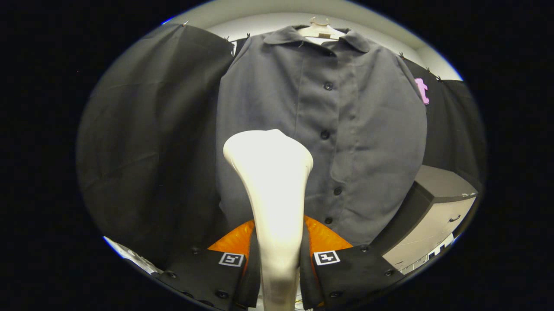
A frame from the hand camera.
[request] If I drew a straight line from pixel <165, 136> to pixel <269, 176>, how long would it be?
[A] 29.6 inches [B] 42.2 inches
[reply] A
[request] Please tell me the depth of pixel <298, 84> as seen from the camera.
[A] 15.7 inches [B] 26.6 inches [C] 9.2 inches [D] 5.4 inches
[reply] C
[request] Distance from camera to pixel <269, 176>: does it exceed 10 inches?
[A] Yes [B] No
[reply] B
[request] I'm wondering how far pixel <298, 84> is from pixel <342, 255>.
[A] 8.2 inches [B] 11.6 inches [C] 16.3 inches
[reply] B
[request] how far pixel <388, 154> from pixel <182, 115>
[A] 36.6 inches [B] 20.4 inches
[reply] A
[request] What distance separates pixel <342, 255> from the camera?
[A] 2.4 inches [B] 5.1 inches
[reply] A
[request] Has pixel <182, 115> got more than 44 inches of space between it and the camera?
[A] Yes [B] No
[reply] B
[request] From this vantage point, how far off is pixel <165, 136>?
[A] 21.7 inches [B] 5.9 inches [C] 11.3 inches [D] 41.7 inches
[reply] A
